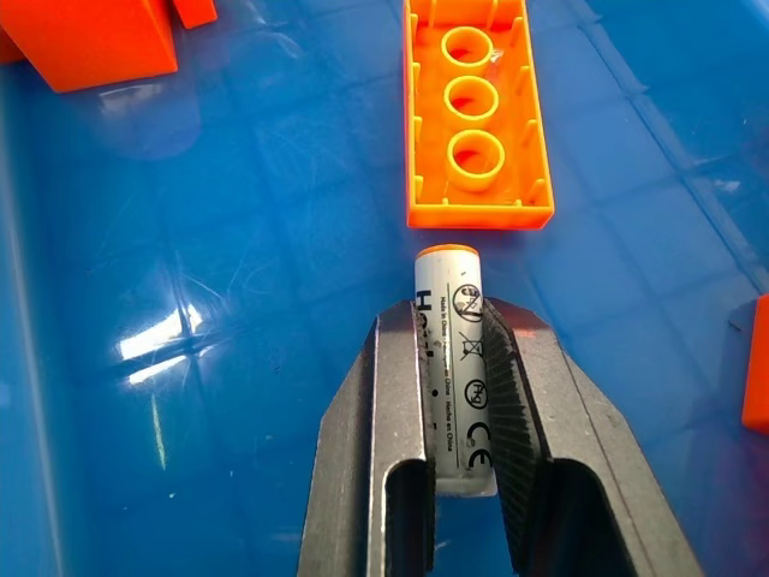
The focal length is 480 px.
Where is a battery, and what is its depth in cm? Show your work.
Position in the image: (449, 362)
Edges: (445, 245), (461, 495)
Size in pixels = √((461 − 445)² + (495 − 245)²) = 251 px
Real size ≈ 5.0 cm
Distance from the camera = focal length × real size ÷ size in pixels = 480 × 5.0 ÷ 251 = 9.6 cm
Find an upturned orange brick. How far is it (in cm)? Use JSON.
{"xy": [478, 116], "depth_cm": 11.4}
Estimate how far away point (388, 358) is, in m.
0.08
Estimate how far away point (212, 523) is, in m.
0.10
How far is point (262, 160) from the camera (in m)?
0.12
